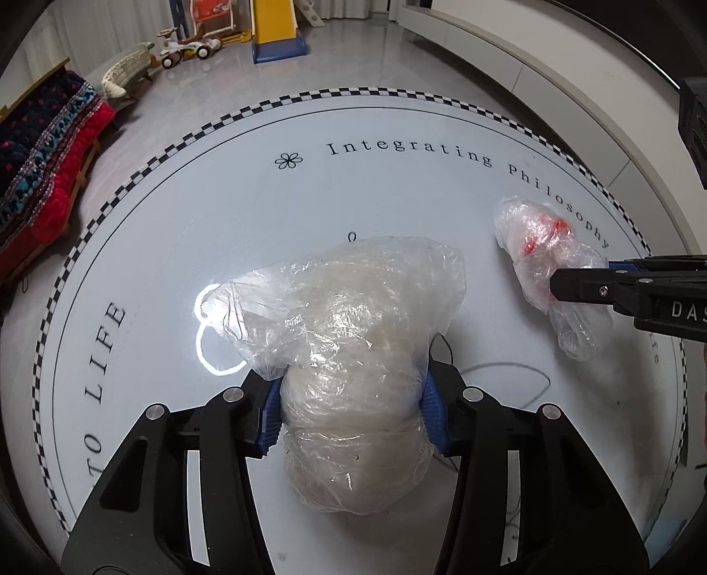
**Question:** Determine whether the surface at column 384, row 63 is positioned at a distance of less than 120 inches from the camera.
**Answer:** yes

**Question:** please estimate depth for the surface at column 362, row 81
[inches]
**Answer:** 44.3 inches

**Question:** Which has the larger distance to the camera, the surface at column 308, row 292 or the surface at column 196, row 117?
**Answer:** the surface at column 196, row 117

**Question:** how far away is the surface at column 345, row 391 from the camera in this shot
[inches]
**Answer:** 3.0 inches

**Question:** For this image, determine the depth of the surface at column 299, row 280. [inches]
**Answer:** 3.6 inches

